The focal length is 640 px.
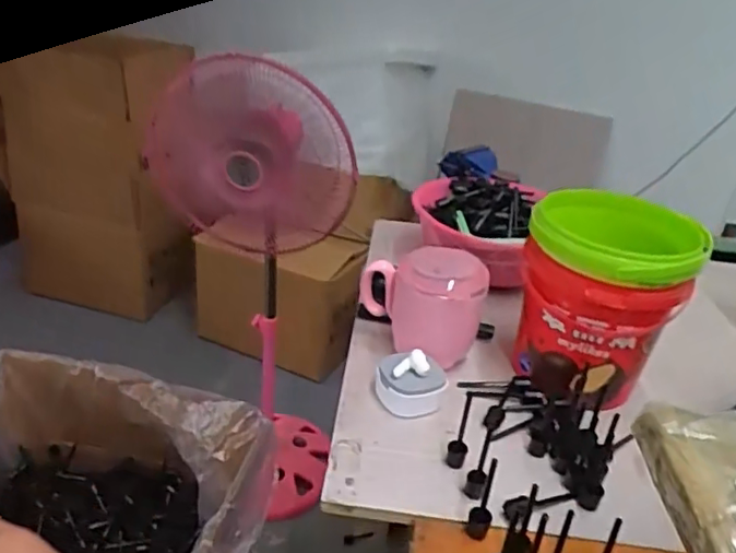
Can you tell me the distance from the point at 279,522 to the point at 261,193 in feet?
2.236

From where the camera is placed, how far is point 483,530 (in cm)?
41.1

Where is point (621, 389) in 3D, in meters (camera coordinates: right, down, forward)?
(0.213, 0.095, 0.537)

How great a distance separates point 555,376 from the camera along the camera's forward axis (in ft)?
1.740

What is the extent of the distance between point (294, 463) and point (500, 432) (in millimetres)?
950

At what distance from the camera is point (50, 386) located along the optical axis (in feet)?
3.200

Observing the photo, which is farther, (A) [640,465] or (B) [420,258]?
(B) [420,258]

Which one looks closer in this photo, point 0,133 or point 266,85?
point 266,85

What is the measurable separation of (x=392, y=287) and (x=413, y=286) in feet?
0.137

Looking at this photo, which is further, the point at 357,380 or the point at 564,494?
the point at 357,380

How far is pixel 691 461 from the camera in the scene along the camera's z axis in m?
0.302

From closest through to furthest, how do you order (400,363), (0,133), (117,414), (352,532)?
1. (400,363)
2. (117,414)
3. (352,532)
4. (0,133)

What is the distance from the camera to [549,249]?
0.497m

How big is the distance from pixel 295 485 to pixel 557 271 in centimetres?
98.9

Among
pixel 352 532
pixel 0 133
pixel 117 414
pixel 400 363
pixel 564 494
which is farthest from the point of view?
pixel 0 133

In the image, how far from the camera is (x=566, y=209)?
1.819ft

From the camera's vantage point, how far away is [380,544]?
1243 mm

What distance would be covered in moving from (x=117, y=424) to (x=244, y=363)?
787mm

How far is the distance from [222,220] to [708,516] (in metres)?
0.940

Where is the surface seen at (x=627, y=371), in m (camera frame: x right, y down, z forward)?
(0.212, 0.077, 0.524)

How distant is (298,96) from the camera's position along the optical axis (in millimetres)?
935

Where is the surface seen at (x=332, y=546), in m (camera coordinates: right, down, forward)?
(-0.070, 0.531, 1.258)

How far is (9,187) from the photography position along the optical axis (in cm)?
188.7
